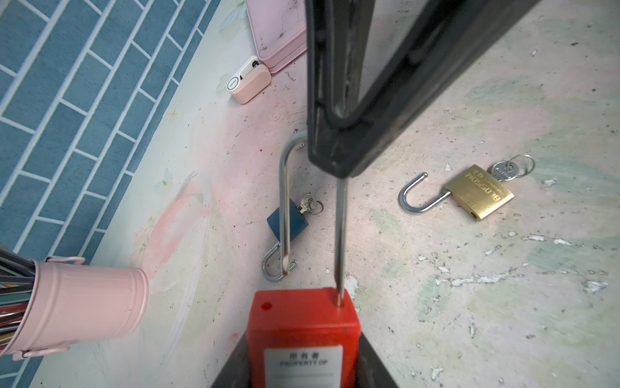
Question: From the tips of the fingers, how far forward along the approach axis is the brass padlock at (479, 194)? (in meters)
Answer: About 0.090 m.

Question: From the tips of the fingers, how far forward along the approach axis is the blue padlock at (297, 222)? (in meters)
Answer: About 0.137 m.

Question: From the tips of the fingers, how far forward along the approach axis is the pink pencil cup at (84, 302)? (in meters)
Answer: About 0.128 m.

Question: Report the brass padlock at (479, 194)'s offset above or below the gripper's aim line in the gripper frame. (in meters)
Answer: In gripper coordinates, the vertical correction needed to align with the brass padlock at (479, 194) is 0.025 m up.

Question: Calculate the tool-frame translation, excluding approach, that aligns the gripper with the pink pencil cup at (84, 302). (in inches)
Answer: You'd move 10.1 in to the left and 4.6 in down.

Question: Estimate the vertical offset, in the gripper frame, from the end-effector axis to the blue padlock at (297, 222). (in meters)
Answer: The up/down offset of the blue padlock at (297, 222) from the tool axis, in the end effector's frame, is 0.024 m down.

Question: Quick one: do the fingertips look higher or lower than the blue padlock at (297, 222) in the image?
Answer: The fingertips are lower in the image.

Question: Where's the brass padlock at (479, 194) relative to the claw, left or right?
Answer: Looks like right.

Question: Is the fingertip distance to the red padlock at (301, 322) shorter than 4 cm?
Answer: Yep

